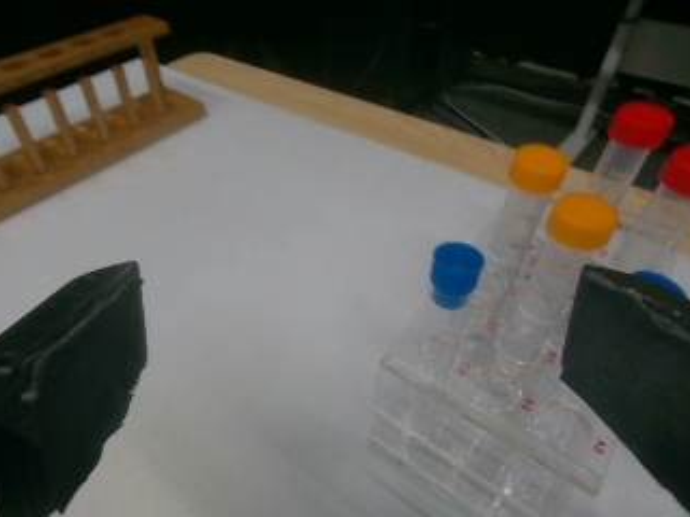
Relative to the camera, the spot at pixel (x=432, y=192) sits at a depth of 37.7 cm.
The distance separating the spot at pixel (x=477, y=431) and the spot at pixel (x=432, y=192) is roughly 22.6 cm.
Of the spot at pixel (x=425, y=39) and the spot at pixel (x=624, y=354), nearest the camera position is the spot at pixel (x=624, y=354).
